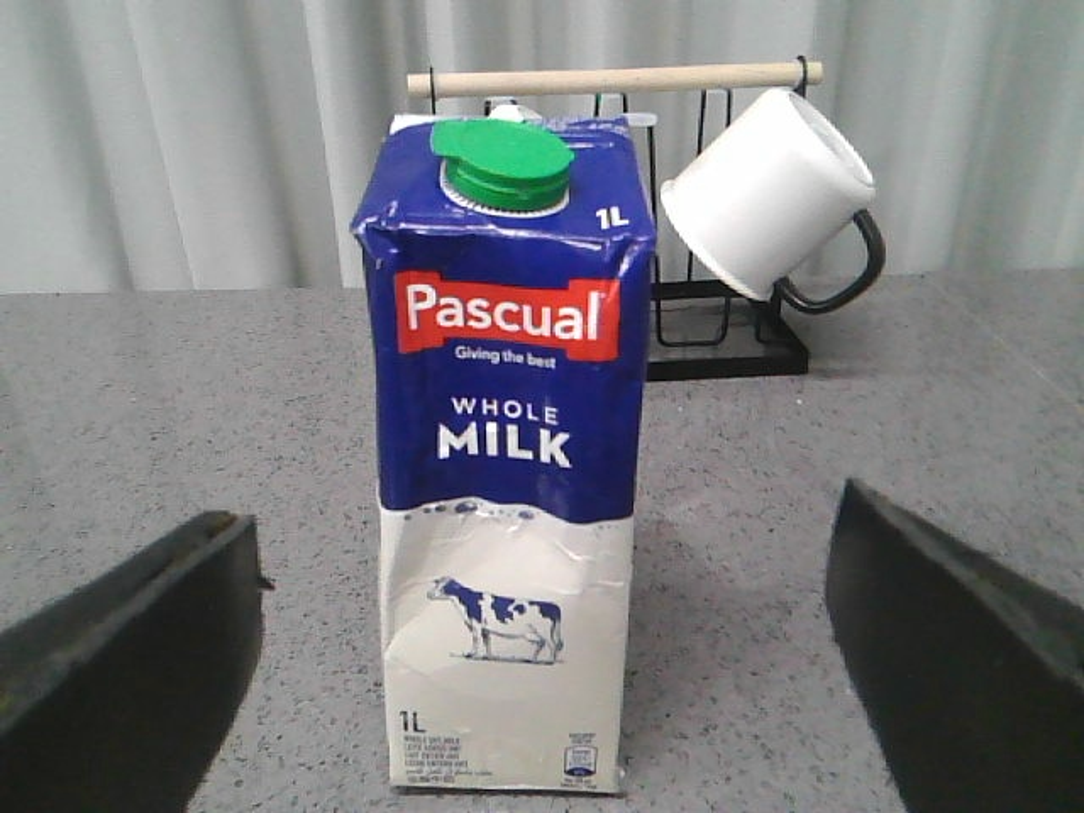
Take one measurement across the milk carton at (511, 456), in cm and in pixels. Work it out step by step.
True size ~ 6.7 cm
Edge pixels: (380, 456), (636, 456)
Size in the image = 636 - 380 = 256 px
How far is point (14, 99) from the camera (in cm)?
59.2
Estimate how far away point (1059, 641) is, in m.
0.067
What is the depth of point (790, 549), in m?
0.380
